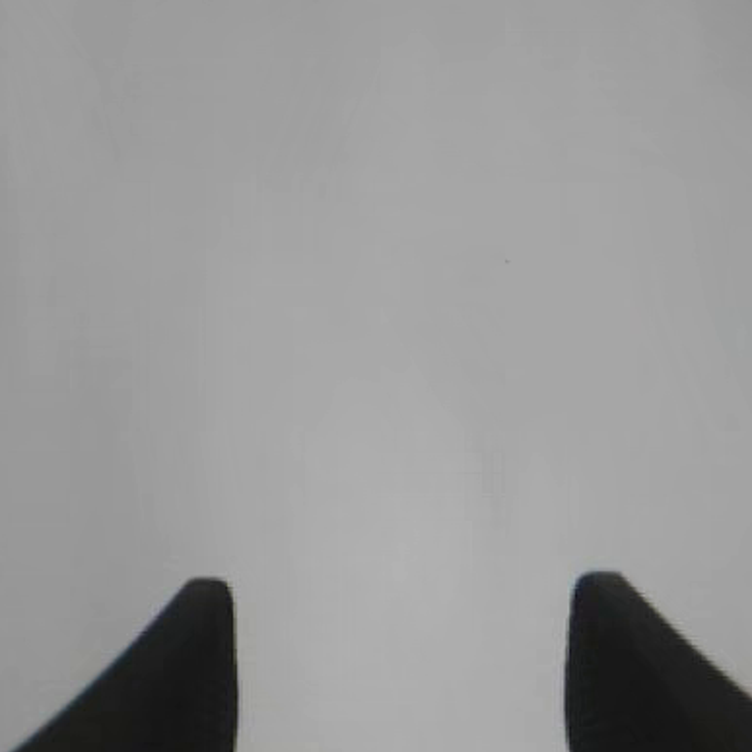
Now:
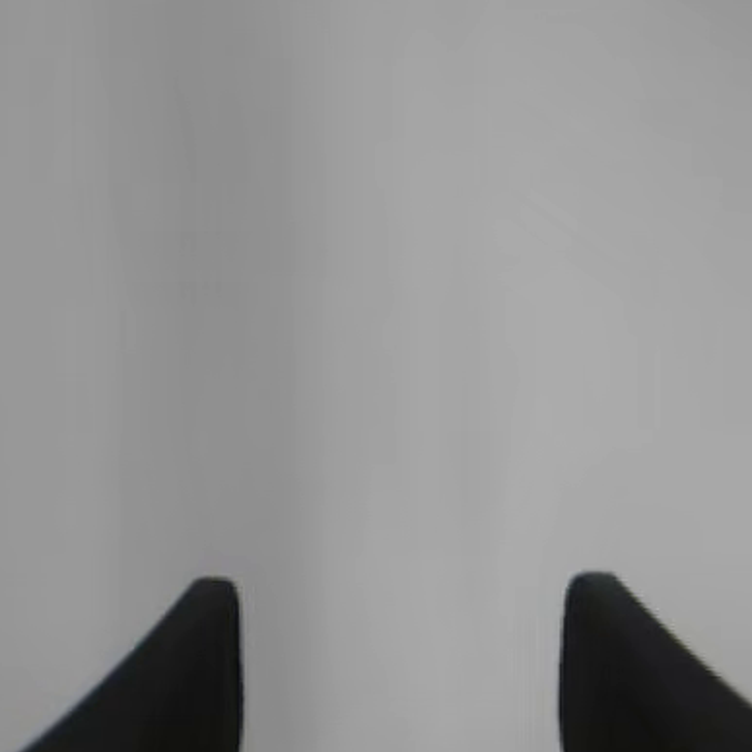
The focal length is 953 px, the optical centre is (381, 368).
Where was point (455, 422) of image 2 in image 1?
out of view
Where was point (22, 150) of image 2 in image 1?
out of view
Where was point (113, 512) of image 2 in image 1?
out of view
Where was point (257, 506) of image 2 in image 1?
out of view
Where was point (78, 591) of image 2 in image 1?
out of view
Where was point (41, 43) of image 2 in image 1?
out of view
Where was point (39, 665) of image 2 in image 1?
out of view
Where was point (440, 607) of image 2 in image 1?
out of view
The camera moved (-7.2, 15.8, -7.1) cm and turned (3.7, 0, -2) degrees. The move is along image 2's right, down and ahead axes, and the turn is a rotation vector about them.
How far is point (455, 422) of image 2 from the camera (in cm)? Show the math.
In image 1: out of view, so can't triangulate
Depth ≈ 36.0 cm
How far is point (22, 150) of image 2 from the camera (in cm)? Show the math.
In image 1: out of view, so can't triangulate
Depth ≈ 37.1 cm
